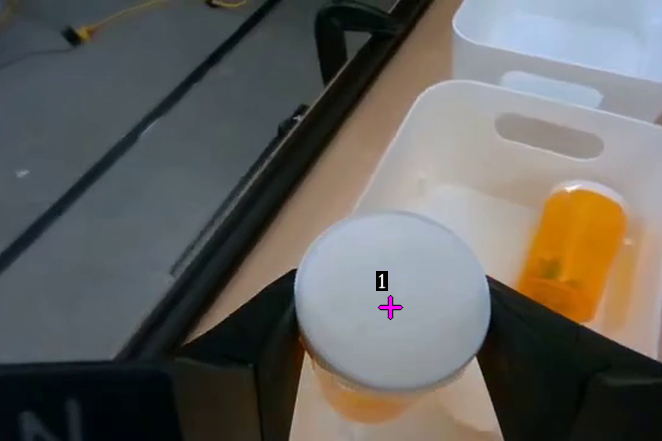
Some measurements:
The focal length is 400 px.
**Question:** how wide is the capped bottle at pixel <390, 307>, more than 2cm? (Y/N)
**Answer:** Y

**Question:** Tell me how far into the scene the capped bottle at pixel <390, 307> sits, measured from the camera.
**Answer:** approximately 8.6cm

